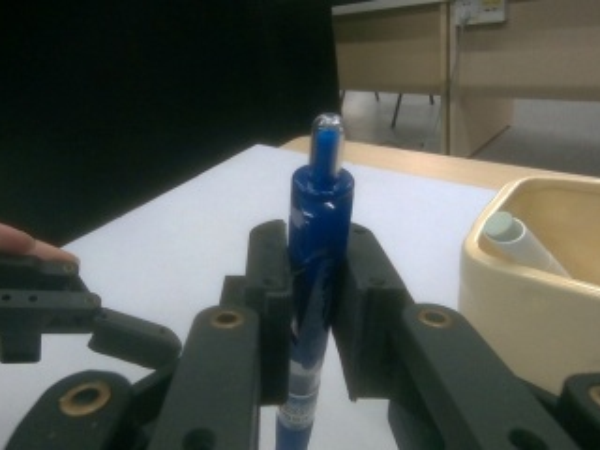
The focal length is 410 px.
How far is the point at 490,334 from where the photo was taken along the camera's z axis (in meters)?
0.177

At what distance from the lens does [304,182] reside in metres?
0.080

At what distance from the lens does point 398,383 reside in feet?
0.247

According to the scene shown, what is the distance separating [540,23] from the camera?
139.5 cm

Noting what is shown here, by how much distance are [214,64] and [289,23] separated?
32.1 centimetres

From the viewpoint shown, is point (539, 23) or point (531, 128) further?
point (531, 128)

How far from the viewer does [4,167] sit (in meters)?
0.742

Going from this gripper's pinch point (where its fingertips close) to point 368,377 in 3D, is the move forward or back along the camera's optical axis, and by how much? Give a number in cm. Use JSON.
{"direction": "back", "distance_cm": 3.3}

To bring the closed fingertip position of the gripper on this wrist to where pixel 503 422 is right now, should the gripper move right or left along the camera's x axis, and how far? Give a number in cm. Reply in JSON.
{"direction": "right", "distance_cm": 2.3}

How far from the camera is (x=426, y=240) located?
36.3 cm

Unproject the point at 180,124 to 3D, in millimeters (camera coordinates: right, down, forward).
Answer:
(-320, -269, 1071)

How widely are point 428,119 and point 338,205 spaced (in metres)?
2.529

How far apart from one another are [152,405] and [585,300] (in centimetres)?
14.4

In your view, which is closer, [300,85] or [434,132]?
[300,85]

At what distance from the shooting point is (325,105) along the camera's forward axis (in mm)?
1483

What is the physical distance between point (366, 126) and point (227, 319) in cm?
254.7

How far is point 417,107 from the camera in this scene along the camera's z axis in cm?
262.0

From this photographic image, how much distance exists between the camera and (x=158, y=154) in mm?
1028

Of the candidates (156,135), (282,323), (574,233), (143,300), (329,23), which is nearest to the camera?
(282,323)

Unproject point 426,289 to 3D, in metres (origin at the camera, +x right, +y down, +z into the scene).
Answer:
(0.094, 0.048, 0.313)

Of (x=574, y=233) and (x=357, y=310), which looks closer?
(x=357, y=310)

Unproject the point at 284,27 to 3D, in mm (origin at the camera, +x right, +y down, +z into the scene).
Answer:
(-52, -628, 1288)

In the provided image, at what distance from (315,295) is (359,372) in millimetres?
18

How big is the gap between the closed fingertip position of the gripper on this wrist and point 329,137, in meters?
0.043

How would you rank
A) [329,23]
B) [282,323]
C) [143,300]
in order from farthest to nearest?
[329,23] > [143,300] > [282,323]

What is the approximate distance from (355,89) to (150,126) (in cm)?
124.0

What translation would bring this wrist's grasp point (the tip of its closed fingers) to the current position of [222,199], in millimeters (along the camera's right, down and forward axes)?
(-98, -38, 390)
